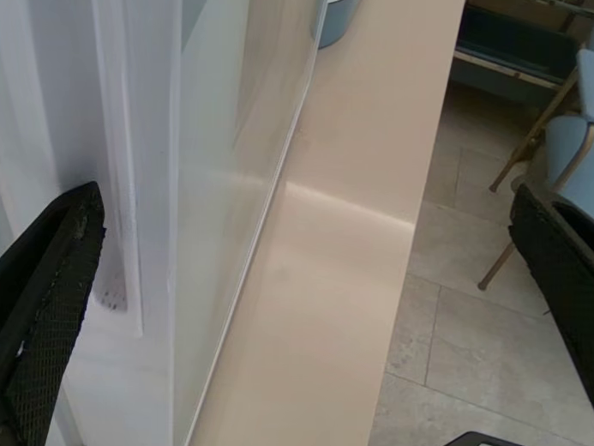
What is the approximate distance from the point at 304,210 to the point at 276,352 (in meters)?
0.135

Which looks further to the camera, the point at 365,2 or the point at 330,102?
the point at 365,2

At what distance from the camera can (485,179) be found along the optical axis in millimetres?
2120

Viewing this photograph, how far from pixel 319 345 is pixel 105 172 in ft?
0.949

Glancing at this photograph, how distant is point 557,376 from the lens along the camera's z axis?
162.0 centimetres

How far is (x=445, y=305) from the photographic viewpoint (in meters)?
1.692

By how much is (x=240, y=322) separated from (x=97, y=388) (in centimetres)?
18.4

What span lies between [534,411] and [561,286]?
1.611m

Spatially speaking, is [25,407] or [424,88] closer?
[25,407]

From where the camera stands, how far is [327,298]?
411 mm

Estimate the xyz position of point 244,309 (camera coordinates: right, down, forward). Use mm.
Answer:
(-37, 59, 389)

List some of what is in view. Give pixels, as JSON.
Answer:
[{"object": "white-framed glass door", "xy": [218, 166]}]

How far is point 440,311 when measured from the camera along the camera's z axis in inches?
65.82

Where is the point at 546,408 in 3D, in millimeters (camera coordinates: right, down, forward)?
(668, 499, 1544)

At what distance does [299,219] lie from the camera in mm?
456

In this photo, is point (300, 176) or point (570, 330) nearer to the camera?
point (570, 330)

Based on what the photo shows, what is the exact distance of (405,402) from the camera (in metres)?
1.445

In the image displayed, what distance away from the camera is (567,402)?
1.575 meters
